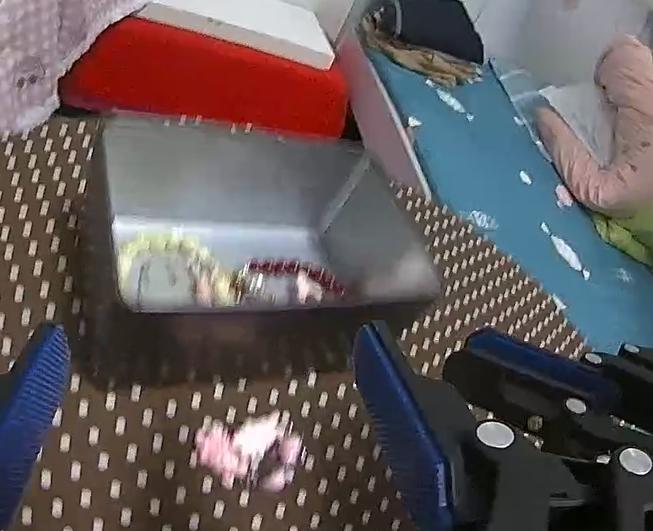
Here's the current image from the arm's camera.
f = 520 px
4 in — is the metal tin at (240, 172) closer than that to the camera?
nope
how far is the pink charm at (247, 452) from point (265, 481) in real life
Tell me briefly.
Around 0.6 in.
Range to point (219, 56)? Tell me briefly.
It's roughly 46.6 in from the lens.
